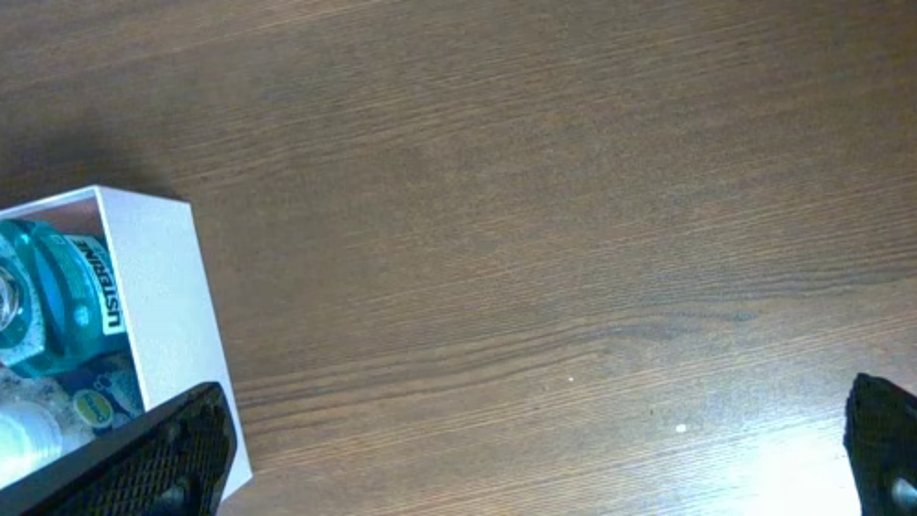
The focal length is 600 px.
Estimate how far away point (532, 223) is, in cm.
40.9
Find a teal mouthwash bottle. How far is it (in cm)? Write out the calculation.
Position in the image: (28, 298)
Edges: (32, 223), (32, 377)
Apparent size = 377 - 223 = 154 px
Actual size: about 7.4 cm
Depth = focal length * actual size / apparent size = 600 * 7.4 / 154 = 28.8 cm
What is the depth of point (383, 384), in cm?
39.6
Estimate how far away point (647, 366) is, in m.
0.398
